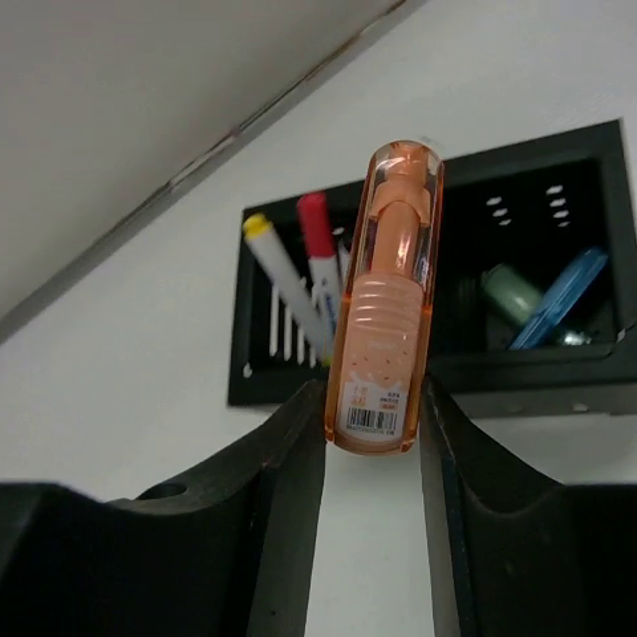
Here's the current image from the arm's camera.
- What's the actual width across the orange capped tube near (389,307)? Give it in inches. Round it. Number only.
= 1
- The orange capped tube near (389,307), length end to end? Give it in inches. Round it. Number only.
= 3
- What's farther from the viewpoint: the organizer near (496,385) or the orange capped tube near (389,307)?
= organizer
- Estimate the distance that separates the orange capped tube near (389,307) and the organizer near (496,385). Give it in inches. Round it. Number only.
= 3
